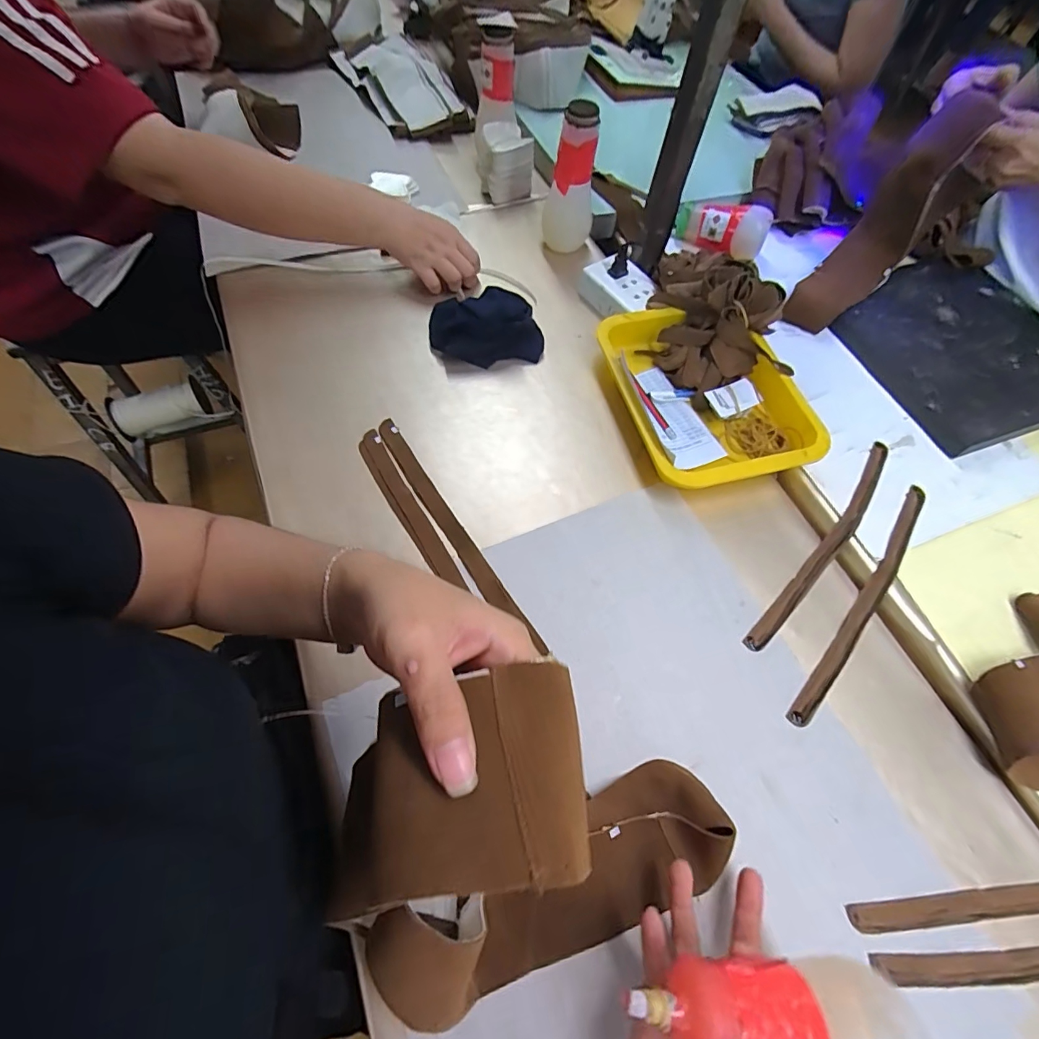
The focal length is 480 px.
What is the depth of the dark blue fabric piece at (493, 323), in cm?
60.4
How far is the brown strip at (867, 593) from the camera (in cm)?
47.3
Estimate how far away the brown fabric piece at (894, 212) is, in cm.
61.7
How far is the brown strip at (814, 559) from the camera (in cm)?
50.1
